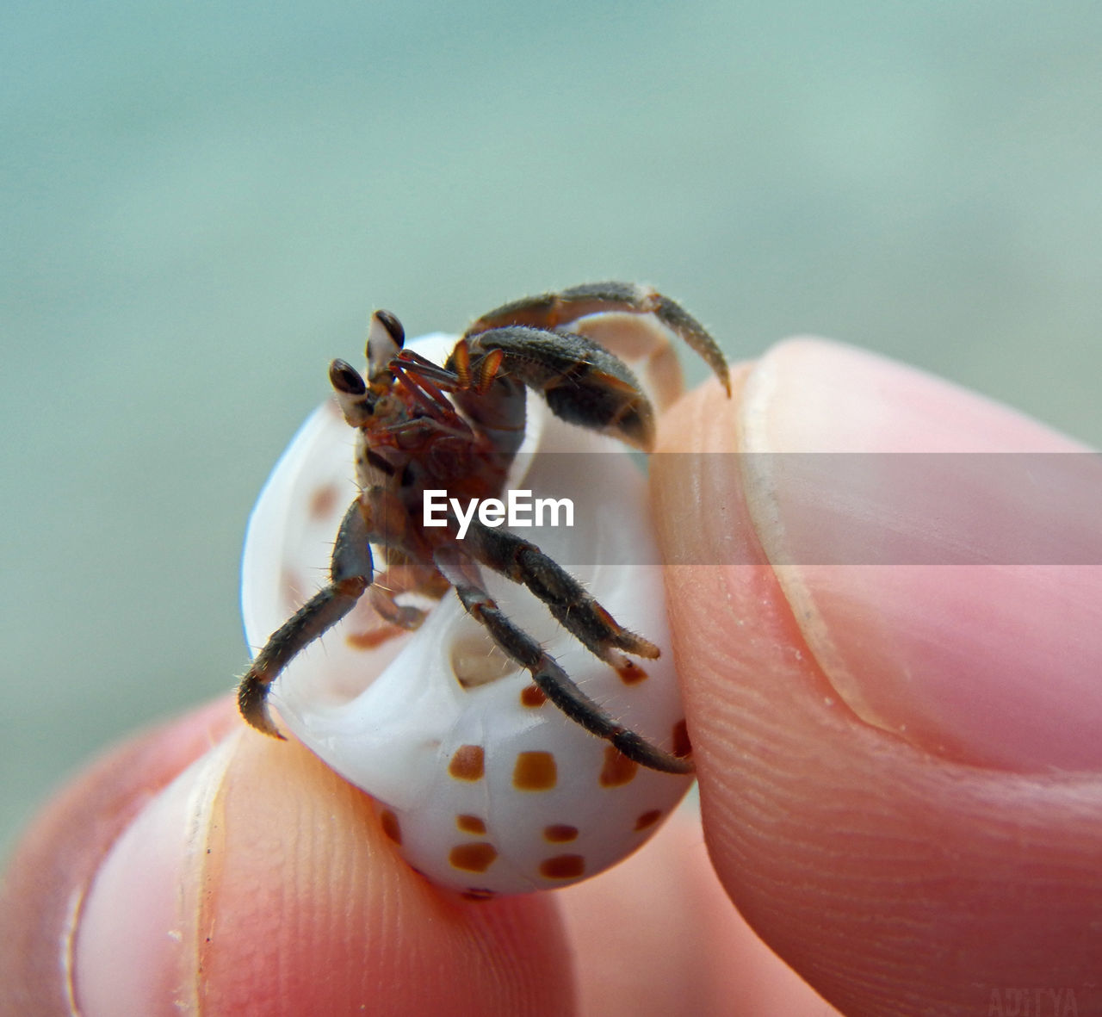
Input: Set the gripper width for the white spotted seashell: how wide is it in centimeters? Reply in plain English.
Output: The true width of the white spotted seashell is 1.6 centimeters.
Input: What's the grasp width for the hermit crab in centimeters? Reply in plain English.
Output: The real-world width of the hermit crab is close to 1.2 centimeters.
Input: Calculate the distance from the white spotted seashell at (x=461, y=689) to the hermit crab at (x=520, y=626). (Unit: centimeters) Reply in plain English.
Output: distance from the white spotted seashell at (x=461, y=689) to the hermit crab at (x=520, y=626) is roughly 0.3 centimeters
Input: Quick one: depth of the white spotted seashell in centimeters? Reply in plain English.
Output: The white spotted seashell lies at roughly 4.0 centimeters from the camera.
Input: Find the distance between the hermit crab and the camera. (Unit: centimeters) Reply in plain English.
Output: The camera sees the hermit crab at a depth of 4.2 centimeters.
